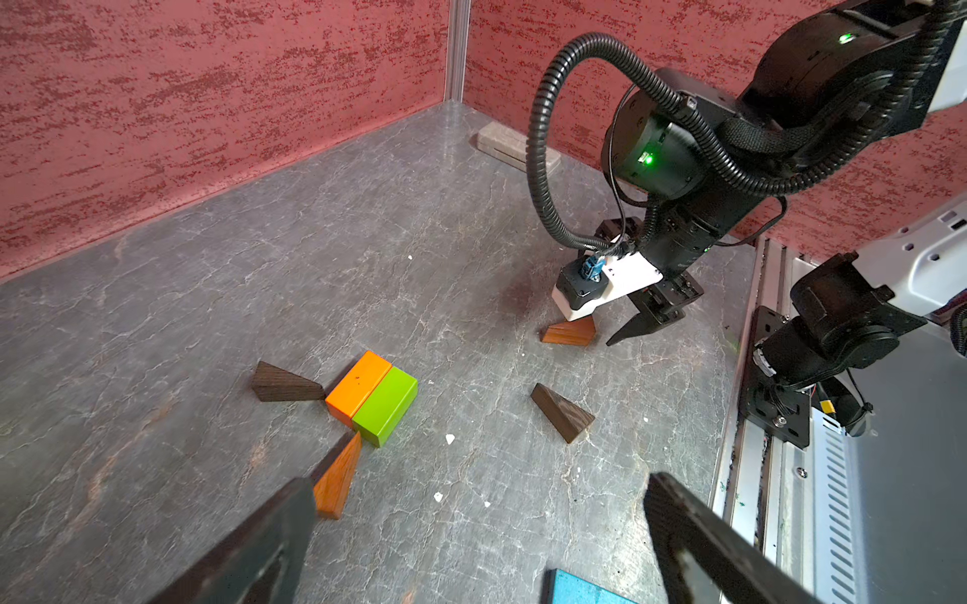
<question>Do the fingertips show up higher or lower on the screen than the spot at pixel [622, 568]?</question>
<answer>higher</answer>
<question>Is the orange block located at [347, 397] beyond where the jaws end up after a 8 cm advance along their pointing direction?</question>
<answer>yes</answer>
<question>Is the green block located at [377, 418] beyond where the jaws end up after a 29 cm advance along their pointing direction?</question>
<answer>no</answer>
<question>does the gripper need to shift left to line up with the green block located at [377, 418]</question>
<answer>yes</answer>
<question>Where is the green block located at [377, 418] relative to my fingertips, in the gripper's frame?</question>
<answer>9.1 cm to the left, 13.8 cm down and 16.4 cm forward</answer>
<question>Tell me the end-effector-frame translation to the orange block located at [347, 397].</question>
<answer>12.1 cm to the left, 12.7 cm down and 17.8 cm forward</answer>
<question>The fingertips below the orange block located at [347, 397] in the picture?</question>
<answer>yes</answer>
